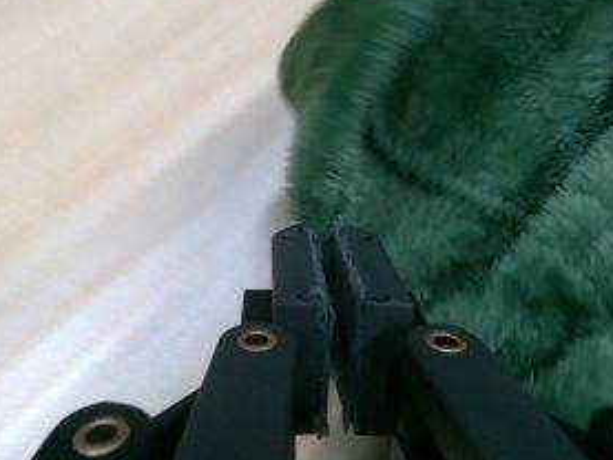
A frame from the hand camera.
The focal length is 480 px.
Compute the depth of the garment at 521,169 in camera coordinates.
13.0 cm.

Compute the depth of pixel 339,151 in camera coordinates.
11.4 cm.

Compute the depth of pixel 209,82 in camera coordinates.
20.5 cm.

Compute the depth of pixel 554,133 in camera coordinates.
12.7 cm.

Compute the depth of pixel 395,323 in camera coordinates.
7.9 cm.

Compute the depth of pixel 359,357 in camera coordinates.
8.0 cm.

